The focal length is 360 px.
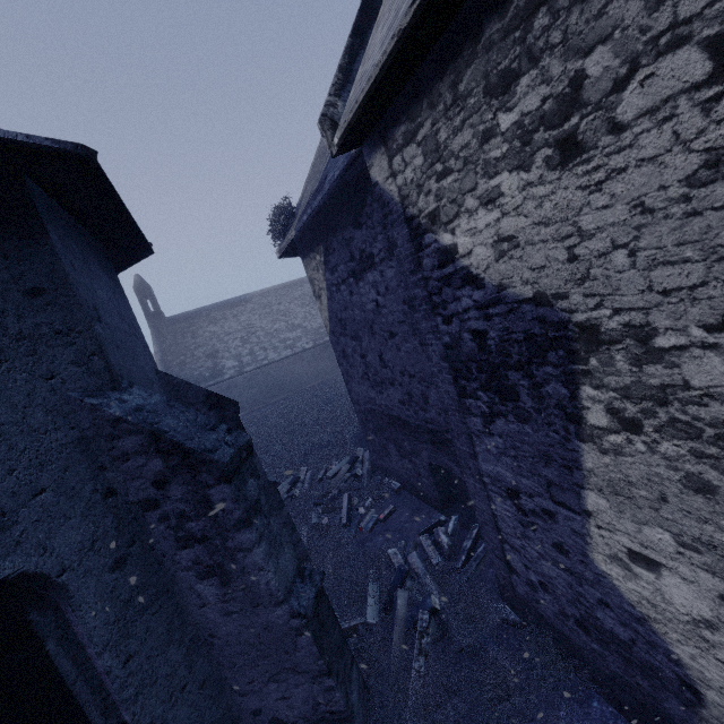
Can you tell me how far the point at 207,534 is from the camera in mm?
3697

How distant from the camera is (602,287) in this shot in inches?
97.0

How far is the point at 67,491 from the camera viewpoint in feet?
10.7

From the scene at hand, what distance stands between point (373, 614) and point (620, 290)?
18.9 ft

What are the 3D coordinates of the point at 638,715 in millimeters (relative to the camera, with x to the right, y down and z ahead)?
(2837, 3626, 3713)

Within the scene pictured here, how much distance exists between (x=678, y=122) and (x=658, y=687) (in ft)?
15.1

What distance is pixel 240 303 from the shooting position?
33125 mm

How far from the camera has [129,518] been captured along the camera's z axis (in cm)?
364

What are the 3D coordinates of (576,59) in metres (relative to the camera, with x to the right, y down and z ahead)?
(1.25, -1.77, 2.12)

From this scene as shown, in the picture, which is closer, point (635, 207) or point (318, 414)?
point (635, 207)

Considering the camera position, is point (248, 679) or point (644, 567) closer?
point (644, 567)

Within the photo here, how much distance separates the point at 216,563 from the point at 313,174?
8.38m

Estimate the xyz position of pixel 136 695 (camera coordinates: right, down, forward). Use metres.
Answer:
(-2.11, 3.12, 3.39)

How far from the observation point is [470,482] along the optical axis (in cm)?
505

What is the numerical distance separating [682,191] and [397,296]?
4.49 m

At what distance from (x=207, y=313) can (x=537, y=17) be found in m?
33.3

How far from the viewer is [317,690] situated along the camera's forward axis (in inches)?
159

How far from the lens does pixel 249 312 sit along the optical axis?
32.2 meters

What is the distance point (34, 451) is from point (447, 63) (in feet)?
15.6

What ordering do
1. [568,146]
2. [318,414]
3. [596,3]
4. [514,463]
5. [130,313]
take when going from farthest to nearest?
[318,414]
[130,313]
[514,463]
[568,146]
[596,3]

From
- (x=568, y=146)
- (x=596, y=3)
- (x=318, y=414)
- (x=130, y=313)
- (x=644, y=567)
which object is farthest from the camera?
(x=318, y=414)

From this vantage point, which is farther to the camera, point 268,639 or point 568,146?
point 268,639

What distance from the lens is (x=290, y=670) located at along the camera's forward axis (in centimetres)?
399
